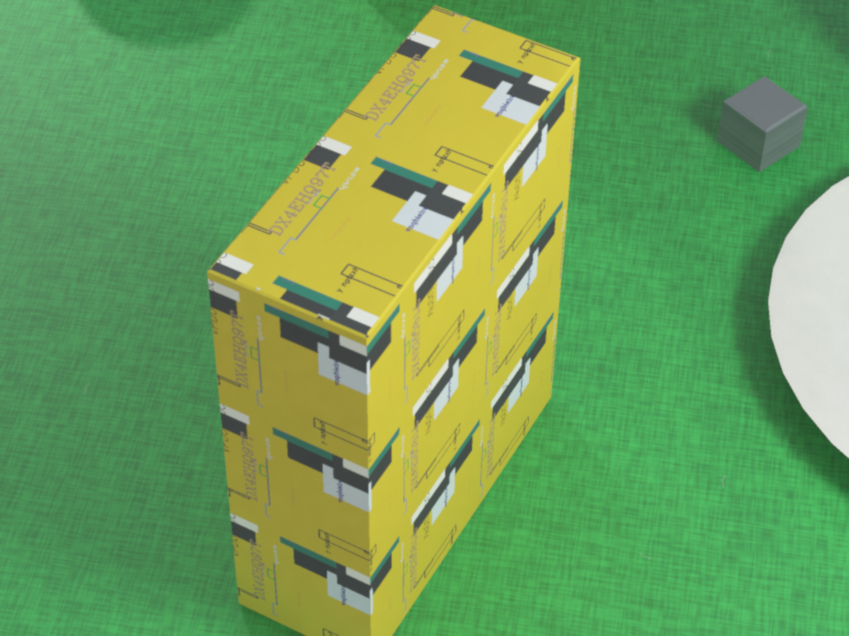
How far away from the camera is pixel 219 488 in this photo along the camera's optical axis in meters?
0.910

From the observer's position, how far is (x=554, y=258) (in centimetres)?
86.6

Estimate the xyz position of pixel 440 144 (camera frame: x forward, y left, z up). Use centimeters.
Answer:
(76.4, -0.6, 6.2)

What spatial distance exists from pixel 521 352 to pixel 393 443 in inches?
4.76

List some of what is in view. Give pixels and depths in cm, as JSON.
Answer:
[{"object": "box", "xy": [393, 325], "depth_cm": 72.2}]

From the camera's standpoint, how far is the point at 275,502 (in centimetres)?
80.2

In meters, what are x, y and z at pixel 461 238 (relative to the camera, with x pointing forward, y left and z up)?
(0.751, -0.013, 0.028)

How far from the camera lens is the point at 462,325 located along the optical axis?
0.791 meters

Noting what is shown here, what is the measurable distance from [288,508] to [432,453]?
2.35 inches

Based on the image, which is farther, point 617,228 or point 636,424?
point 617,228

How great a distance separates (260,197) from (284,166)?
2.4 cm

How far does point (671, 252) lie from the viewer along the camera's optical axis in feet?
3.302

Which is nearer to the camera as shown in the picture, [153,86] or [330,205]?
[330,205]

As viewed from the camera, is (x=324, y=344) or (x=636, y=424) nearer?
(x=324, y=344)

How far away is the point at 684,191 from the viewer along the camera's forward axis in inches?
40.70

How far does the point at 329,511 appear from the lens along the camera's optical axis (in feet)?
2.583

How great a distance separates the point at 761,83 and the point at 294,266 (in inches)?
15.53

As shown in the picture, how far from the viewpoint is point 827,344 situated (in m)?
0.952
